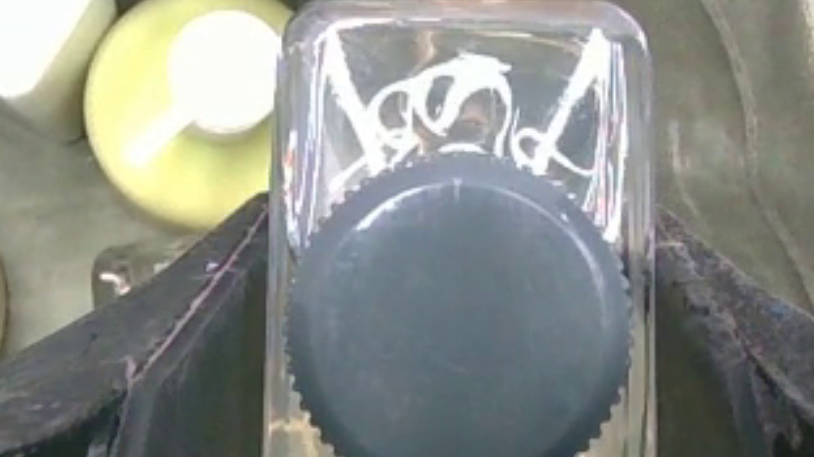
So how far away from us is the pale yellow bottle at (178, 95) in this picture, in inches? 10.3
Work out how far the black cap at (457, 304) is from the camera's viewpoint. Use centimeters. 10.0
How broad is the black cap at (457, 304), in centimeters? 3.3
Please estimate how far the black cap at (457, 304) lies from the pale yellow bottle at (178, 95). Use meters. 0.180
